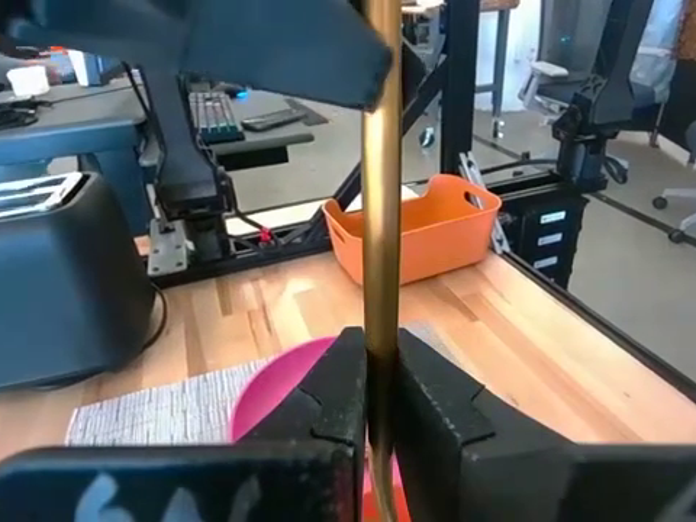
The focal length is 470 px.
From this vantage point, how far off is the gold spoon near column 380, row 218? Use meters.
0.086 meters or so.
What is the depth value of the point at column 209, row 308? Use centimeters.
56.9 centimeters or so.
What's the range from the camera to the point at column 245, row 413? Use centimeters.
Roughly 38.6 centimeters from the viewpoint.
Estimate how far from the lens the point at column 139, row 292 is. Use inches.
It's 19.5 inches away.
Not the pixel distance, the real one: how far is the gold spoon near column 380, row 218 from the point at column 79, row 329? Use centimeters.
They're about 43.7 centimeters apart.
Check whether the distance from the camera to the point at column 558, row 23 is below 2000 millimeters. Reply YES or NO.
NO.
